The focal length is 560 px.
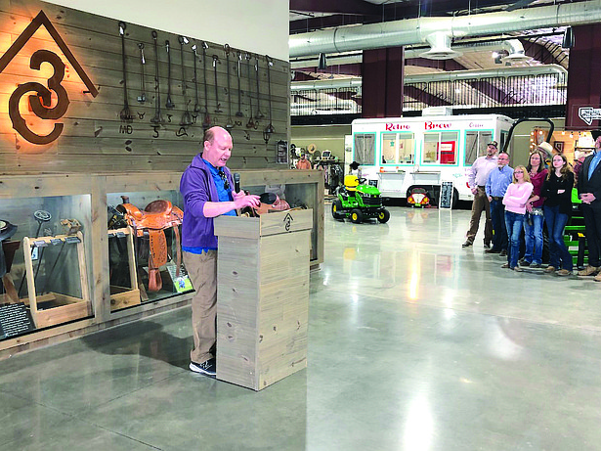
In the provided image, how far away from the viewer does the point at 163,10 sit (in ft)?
17.7

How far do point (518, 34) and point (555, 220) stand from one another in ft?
38.6

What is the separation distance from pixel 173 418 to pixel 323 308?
99.5 inches

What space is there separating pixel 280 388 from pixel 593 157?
5044mm

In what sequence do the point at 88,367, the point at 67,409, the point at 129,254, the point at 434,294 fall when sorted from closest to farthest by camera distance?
the point at 67,409, the point at 88,367, the point at 129,254, the point at 434,294

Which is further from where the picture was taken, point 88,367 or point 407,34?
point 407,34

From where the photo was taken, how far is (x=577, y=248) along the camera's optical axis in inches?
321

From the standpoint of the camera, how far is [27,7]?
4271mm

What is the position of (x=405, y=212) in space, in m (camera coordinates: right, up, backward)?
(2.76, 0.34, -14.90)

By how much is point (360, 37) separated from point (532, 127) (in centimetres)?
708

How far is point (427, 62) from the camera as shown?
21.6m

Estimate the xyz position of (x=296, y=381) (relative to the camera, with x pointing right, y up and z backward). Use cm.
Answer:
(-2, -98, -357)

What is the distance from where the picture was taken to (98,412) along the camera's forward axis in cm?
308

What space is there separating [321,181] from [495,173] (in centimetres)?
284

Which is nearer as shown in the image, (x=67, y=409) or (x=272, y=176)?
(x=67, y=409)

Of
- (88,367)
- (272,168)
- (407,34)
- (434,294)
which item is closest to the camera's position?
(88,367)

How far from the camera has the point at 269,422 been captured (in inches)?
117

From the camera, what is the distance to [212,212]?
343 centimetres

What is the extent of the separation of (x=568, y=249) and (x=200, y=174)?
546 cm

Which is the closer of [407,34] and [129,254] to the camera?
[129,254]

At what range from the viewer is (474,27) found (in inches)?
507

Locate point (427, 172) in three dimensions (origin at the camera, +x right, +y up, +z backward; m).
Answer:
(3.65, 1.52, -16.22)

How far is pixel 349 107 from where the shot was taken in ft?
105
